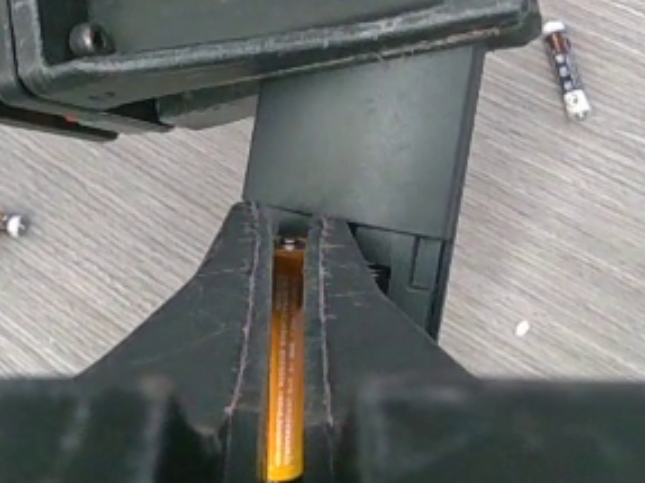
What is the true 3D distance from the point at [52, 183] to the point at [607, 10] (centimetres)? Spell it out.
twenty-six centimetres
How far off is the point at [634, 344] from whoever took this picture (centimetres)? Spell it out.
thirty-four centimetres
I want to know how far the point at [259, 362] is from the camera. Use centimetres. Spell it out.
nine centimetres
What's the depth to the point at [291, 338] (centimetres)? Spell it out.
thirteen centimetres
dist the point at [300, 23] to the point at [291, 338] (centimetres)? Spell it out.
five centimetres
Which has more distance from the camera: the point at [527, 259] or the point at [300, 23]?
the point at [527, 259]
